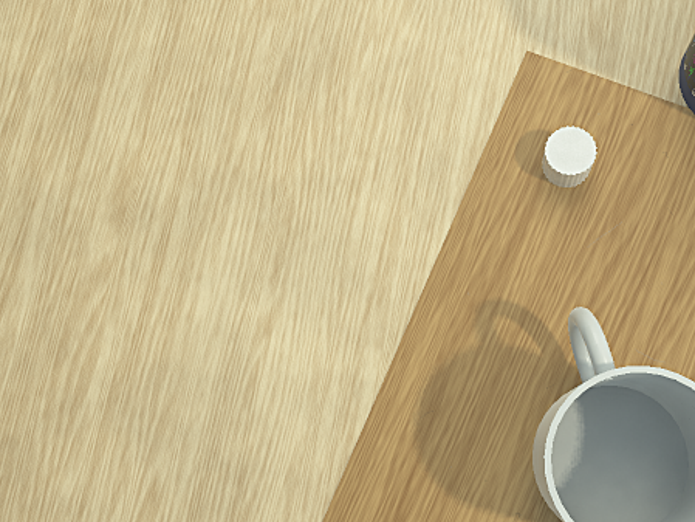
Range to pixel 590,429? Answer: 46.5 centimeters
Estimate how far pixel 359,93 lies from the cap at pixel 568,157 in the physical scene. Answer: 13.6 centimeters
Say the depth of the cap at pixel 568,157. Answer: 47.8 centimeters
I'm wondering how far pixel 657,504 is from pixel 590,429. Answer: 5.2 centimeters
